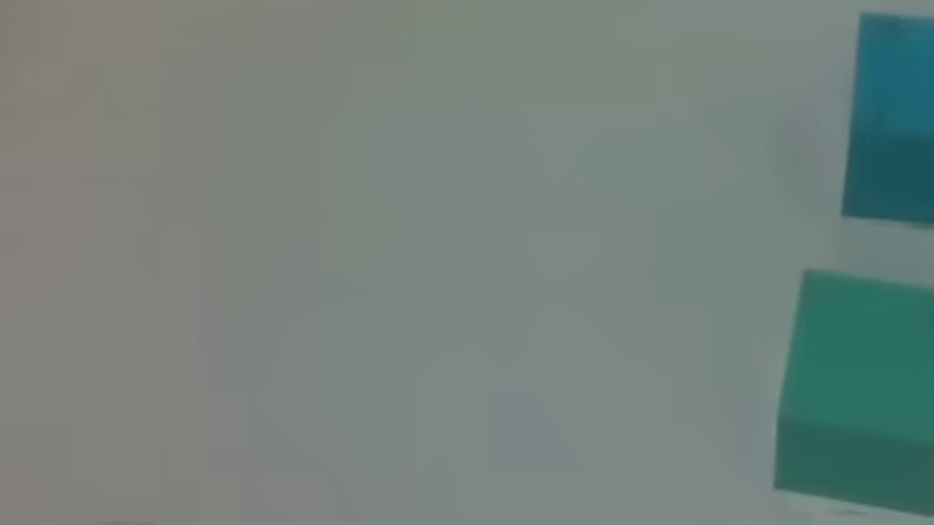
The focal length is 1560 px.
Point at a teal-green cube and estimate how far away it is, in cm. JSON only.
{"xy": [878, 348], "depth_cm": 36.5}
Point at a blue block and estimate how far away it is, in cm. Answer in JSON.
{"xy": [930, 78], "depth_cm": 41.2}
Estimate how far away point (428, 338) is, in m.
0.413
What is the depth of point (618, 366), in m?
0.406
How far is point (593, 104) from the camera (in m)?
0.462
